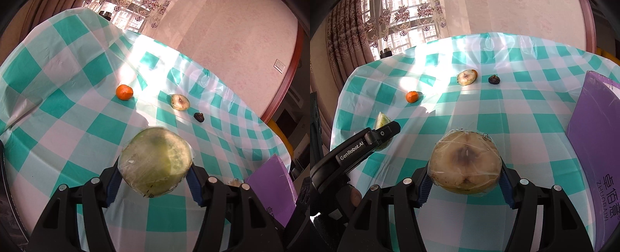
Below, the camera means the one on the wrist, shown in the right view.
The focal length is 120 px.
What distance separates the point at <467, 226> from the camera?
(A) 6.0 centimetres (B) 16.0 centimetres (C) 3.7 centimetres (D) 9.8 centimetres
(D)
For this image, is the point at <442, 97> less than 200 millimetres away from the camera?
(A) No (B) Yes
(A)
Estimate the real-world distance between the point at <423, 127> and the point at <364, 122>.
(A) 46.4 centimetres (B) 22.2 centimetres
(B)
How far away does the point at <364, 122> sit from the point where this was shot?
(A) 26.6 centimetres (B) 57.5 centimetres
(A)
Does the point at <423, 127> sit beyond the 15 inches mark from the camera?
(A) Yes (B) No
(B)
